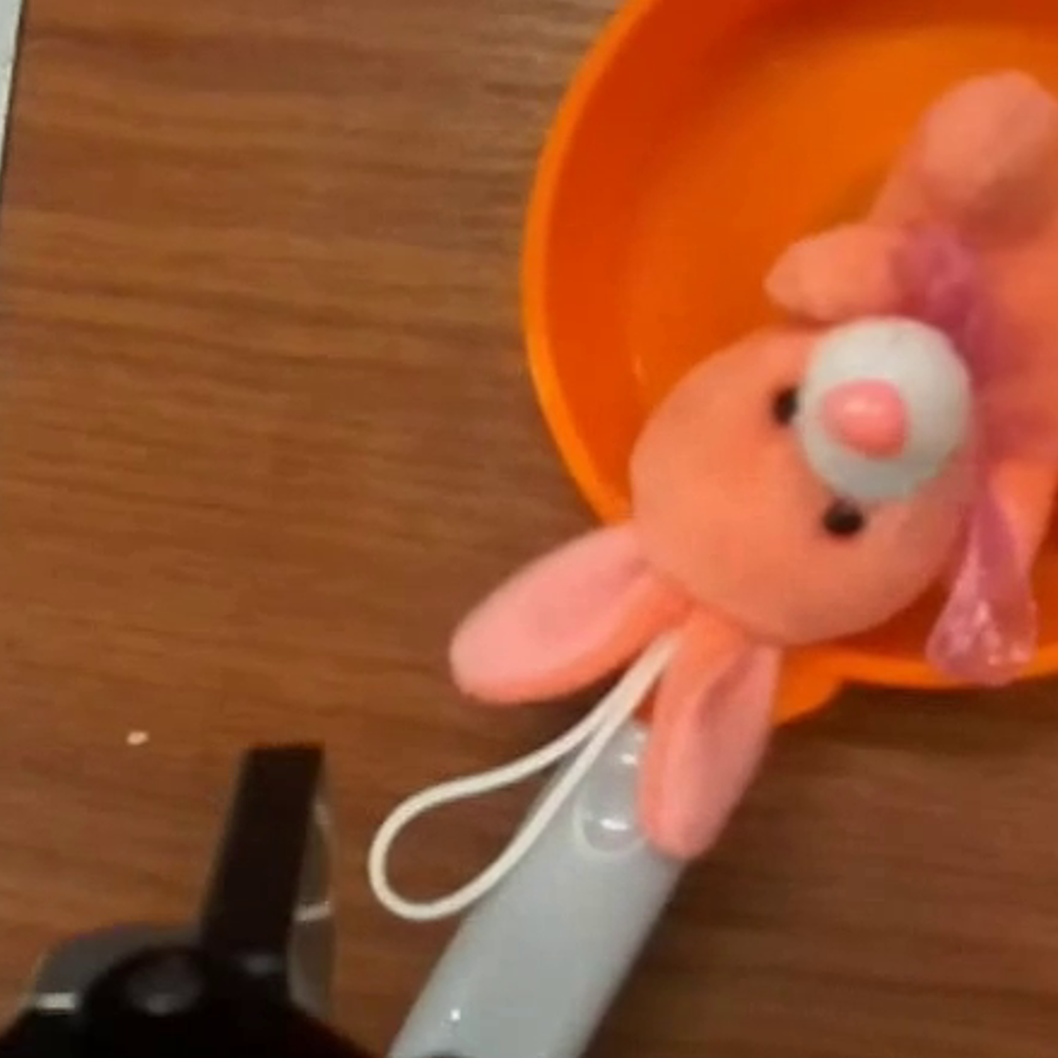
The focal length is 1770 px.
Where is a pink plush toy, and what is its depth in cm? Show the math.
Pixel: (986, 367)
Endpoints: (716, 352), (1026, 662)
Apparent size = sqrt((1026 - 716)^2 + (662 - 352)^2) = 438 px
Real size ≈ 4.5 cm
Depth = focal length * real size / apparent size = 1770 * 4.5 / 438 = 18.2 cm
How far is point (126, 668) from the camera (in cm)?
24.7
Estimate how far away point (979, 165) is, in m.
0.170
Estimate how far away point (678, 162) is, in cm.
21.9
